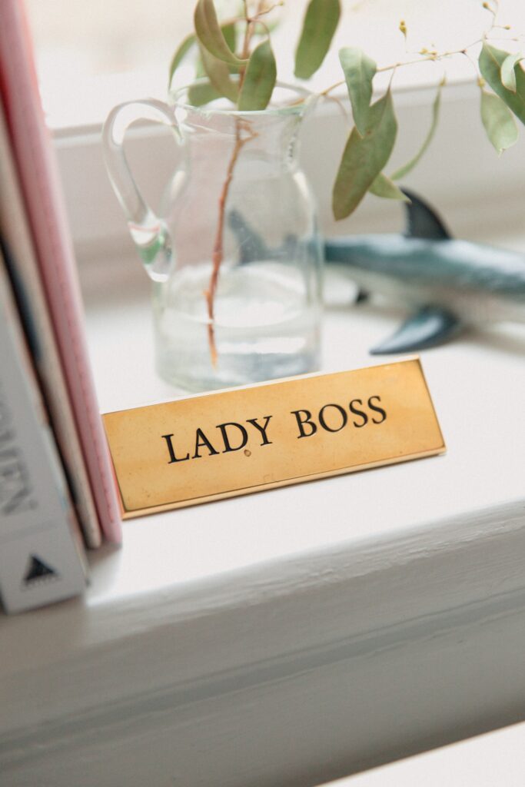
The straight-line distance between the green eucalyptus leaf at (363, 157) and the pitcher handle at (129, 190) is 0.116 m.
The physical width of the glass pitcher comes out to 0.092 m.
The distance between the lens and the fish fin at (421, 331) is 0.707 m.
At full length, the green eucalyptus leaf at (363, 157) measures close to 0.064 m.
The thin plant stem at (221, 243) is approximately 0.005 m in width.
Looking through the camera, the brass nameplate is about 0.586 m away.
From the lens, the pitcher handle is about 0.599 m away.
